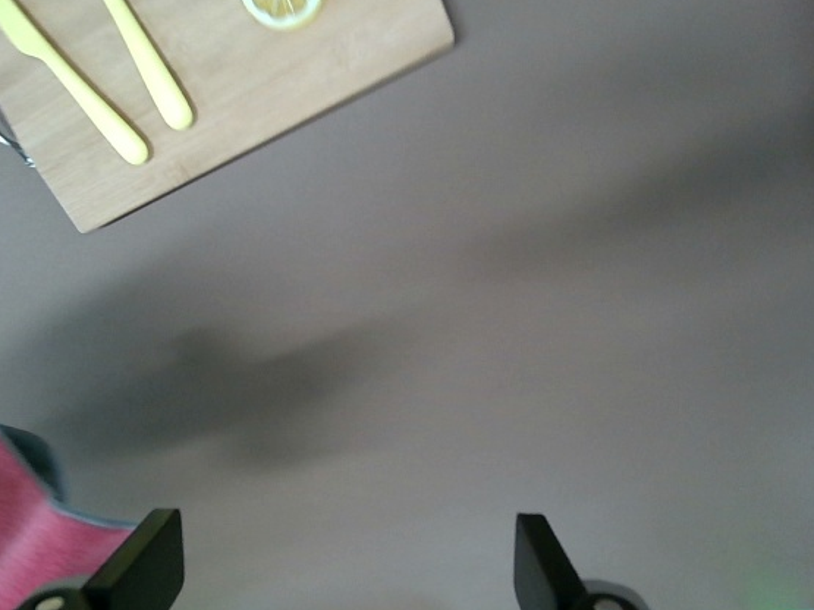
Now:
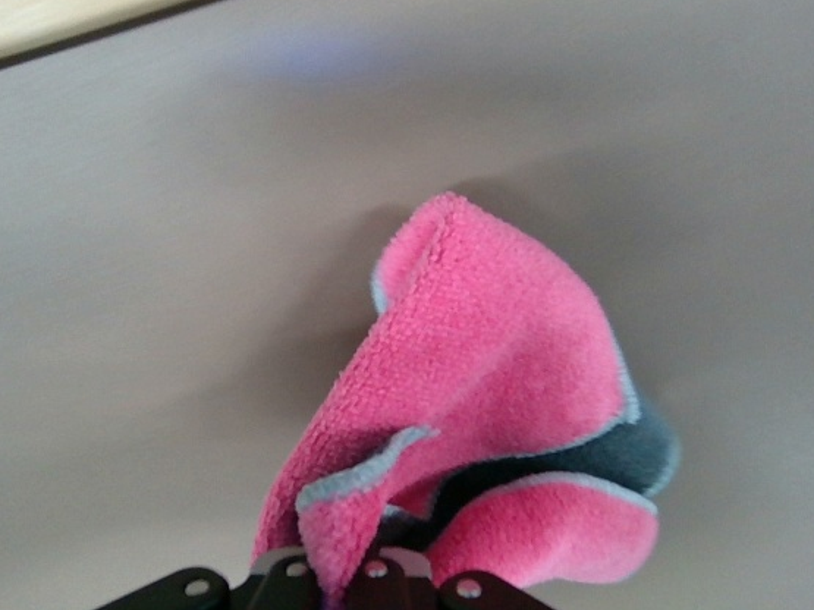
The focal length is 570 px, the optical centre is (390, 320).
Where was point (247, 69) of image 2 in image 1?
[325, 143]
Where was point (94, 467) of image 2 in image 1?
[282, 317]
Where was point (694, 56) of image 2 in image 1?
[514, 105]
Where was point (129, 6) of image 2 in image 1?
[282, 130]
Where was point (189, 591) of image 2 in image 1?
on the gripper
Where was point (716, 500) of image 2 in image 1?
[605, 337]
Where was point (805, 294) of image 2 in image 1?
[618, 211]
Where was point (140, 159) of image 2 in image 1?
[290, 182]
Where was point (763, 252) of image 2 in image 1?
[583, 191]
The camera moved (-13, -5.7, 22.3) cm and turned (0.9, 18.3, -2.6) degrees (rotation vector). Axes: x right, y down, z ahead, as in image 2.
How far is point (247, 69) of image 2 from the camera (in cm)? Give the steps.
In image 1: (325, 143)
Lens distortion: small
With the camera's turn undone = (325, 143) rotated by (-0.9, -18.3, 2.6) degrees = (137, 130)
Parallax in x = 137 - 247 = -110 px
Pixels from centre = 137 - 390 = -253 px
Depth = (focal length * move right - pixels from centre * move ahead) / parallax = (570 * (-13) - (-253) * 22.3) / (-110) = (-7410 - (-5641.9)) / (-110) = -1768.1 / (-110) = 16.1 cm
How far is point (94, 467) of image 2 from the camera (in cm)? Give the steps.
In image 1: (282, 317)
Lens distortion: small
With the camera's turn undone = (282, 317) rotated by (-0.9, -18.3, 2.6) degrees = (74, 316)
Parallax in y = 316 - 467 = -151 px
Pixels from centre = 316 - 320 = -4 px
Depth = (focal length * move down - pixels from centre * move ahead) / parallax = (570 * (-5.7) - (-4) * 22.3) / (-151) = (-3249 - (-89.2)) / (-151) = -3159.8 / (-151) = 20.9 cm
